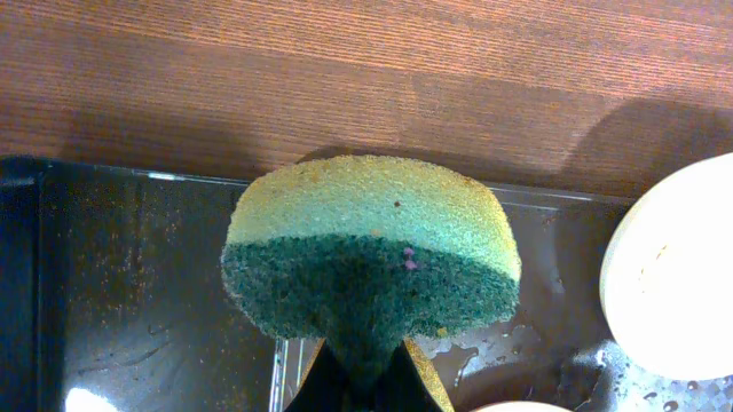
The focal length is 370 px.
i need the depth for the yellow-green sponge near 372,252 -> Roughly 2.6 inches from the viewpoint.
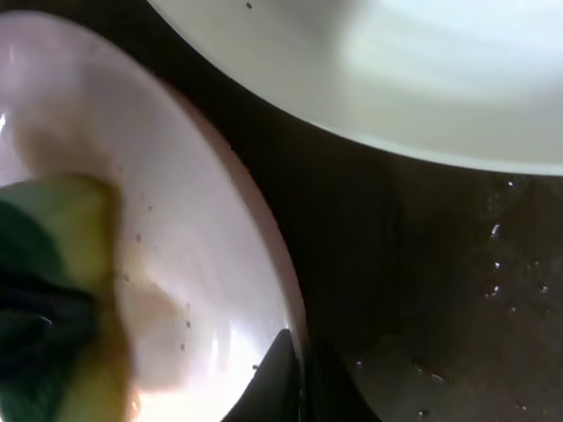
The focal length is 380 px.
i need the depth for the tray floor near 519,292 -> Roughly 3.1 inches from the viewpoint.
